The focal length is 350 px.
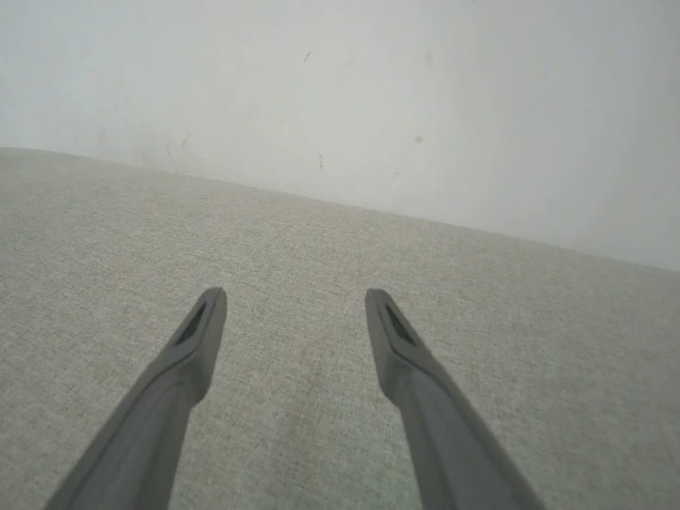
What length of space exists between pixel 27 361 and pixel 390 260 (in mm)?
206

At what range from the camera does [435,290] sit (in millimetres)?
213

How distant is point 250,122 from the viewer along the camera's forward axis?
1.654ft

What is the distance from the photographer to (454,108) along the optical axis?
1.414 ft

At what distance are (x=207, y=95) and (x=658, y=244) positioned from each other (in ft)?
1.989

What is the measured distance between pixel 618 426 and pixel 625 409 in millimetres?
13

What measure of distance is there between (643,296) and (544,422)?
0.163 meters

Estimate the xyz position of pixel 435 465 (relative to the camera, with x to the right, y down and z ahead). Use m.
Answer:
(0.018, 0.039, 0.063)

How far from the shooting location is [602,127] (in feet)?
1.318

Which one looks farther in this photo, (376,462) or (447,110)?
(447,110)

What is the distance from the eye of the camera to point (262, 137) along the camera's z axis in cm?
51.0

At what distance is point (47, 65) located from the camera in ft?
1.818

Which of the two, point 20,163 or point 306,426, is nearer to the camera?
point 306,426

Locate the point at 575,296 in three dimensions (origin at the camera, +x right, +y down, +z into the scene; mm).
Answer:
(147, 26, 231)

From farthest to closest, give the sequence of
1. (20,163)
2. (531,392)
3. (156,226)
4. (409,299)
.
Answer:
(20,163) → (156,226) → (409,299) → (531,392)

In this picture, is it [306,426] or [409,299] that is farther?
[409,299]

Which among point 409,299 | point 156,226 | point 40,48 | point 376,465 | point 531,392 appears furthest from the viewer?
point 40,48

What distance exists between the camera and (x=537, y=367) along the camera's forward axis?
0.549 ft

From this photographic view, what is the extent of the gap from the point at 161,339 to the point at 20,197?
0.810ft

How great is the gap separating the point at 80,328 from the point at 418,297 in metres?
0.177

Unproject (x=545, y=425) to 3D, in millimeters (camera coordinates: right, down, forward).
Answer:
(81, 67, 139)

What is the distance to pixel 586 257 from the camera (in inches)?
11.54

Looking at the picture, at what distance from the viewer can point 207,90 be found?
0.500 m
